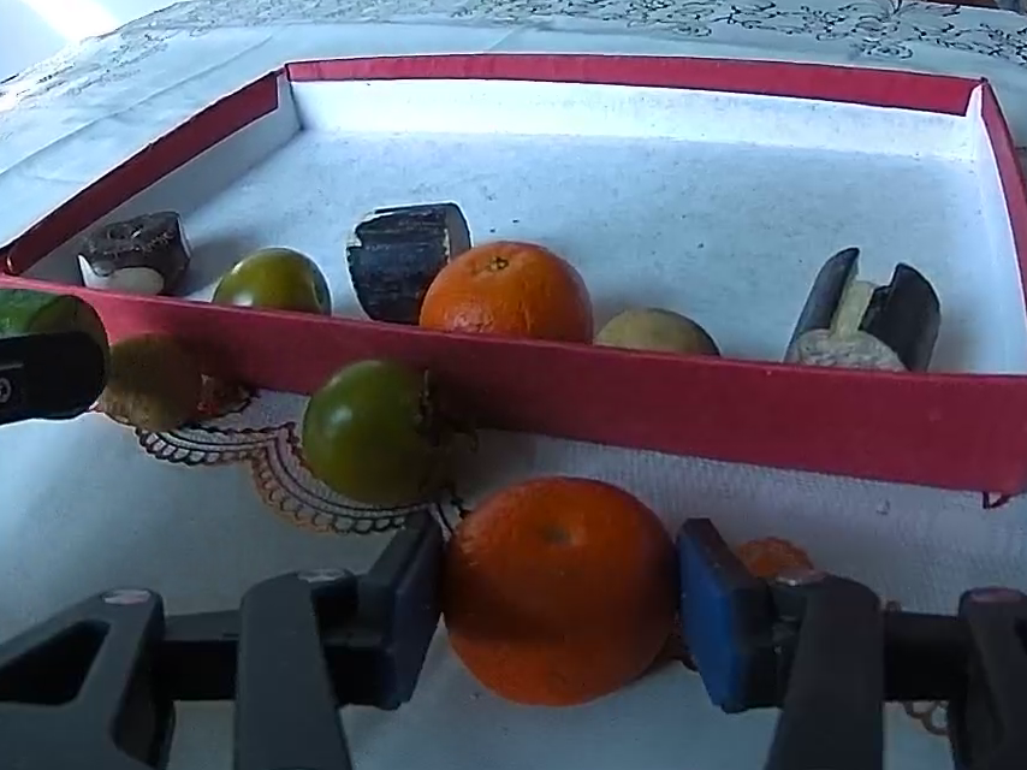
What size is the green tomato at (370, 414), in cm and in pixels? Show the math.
Actual span ≈ 3.3 cm
Edge pixels: (370, 360), (370, 504)
Span in the image = 504 - 360 = 144 px
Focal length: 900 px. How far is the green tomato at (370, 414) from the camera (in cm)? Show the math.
Distance from the camera = focal length * actual span / span in the image = 900 * 3.3 / 144 = 20.6 cm
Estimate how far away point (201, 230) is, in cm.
34.2
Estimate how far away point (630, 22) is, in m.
0.55
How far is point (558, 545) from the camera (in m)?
0.13
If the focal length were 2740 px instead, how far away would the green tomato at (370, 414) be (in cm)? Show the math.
Distance from the camera = focal length * actual span / span in the image = 2740 * 3.3 / 144 = 62.8 cm
